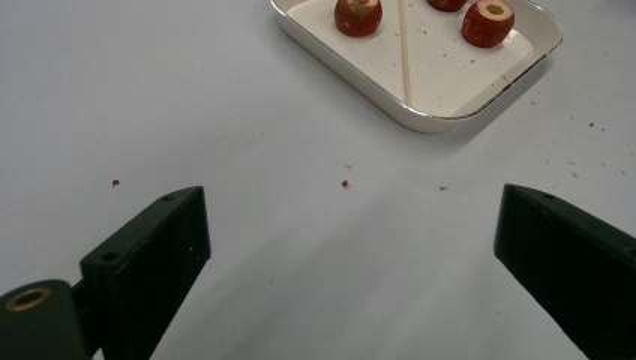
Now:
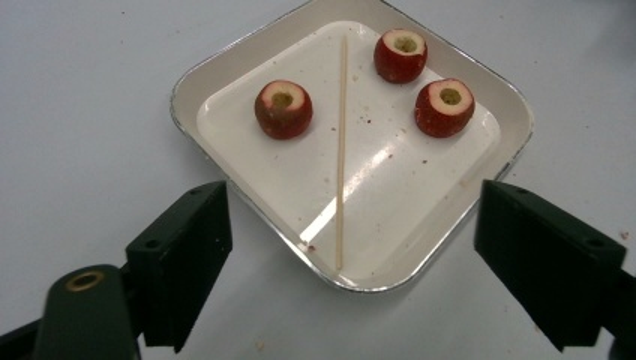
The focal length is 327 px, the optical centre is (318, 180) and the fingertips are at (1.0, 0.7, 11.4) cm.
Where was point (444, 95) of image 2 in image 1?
[490, 8]
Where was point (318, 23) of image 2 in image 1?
out of view
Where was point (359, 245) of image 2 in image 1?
[423, 106]
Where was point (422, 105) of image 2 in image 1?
[471, 16]
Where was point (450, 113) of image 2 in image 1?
[496, 19]
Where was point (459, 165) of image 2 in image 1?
[501, 66]
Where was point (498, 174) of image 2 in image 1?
[531, 67]
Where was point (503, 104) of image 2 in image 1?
[535, 28]
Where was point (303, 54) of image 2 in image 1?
out of view
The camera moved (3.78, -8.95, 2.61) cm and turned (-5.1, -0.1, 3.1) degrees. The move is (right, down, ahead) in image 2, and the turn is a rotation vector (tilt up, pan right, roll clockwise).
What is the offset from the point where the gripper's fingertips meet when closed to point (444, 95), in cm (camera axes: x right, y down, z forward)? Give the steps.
Match in image 1: (490, 8)
Lens distortion: small
Without the rotation = (490, 8) rotated by (5.1, 0.1, -3.1) degrees = (489, -41)
Parallax in y = -41 - 95 = -136 px
Pixels from centre = -41 - 180 = -221 px
Depth = (focal length * move down - pixels from centre * move ahead) / parallax = (327 * (-8.95) - (-221) * 2.61) / (-136) = (-2926.65 - (-576.81)) / (-136) = -2349.84 / (-136) = 17.3 cm
Right of the camera = (x - centre x) * depth / focal length = (444 - 318) * 17.3 / 327 = 6.7 cm
Down from the camera = (y - centre y) * depth / focal length = (95 - 180) * 17.3 / 327 = -4.5 cm
Offset = (right, down, depth) - fingertips = (6.7, -4.5, 17.3) - (1.0, 0.7, 11.4) = (5.7, -5.2, 5.9) cm
Between the fingers? no
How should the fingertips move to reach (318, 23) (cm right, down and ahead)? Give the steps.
Match in image 1: out of view, so can't triangulate
Depth: about 21.3 cm
Right of the camera = (x - centre x) * depth / focal length = (318 - 318) * 21.3 / 327 = 0.0 cm
Down from the camera = (y - centre y) * depth / focal length = (23 - 180) * 21.3 / 327 = -10.2 cm
Offset = (right, down, depth) - fingertips = (0.0, -10.2, 21.3) - (1.0, 0.7, 11.4) = (-1.0, -10.9, 9.9) cm
Between the fingers? no
